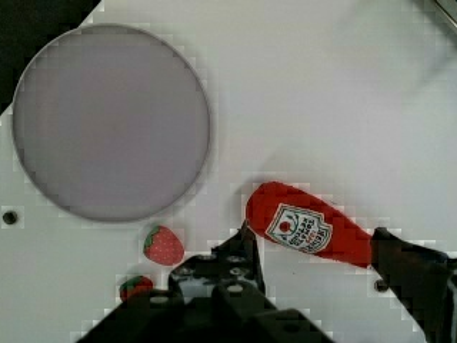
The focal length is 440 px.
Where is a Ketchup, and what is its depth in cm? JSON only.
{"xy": [307, 226], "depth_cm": 52.2}
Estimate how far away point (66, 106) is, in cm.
51.7
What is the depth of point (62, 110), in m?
0.517
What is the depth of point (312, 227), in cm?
52.3
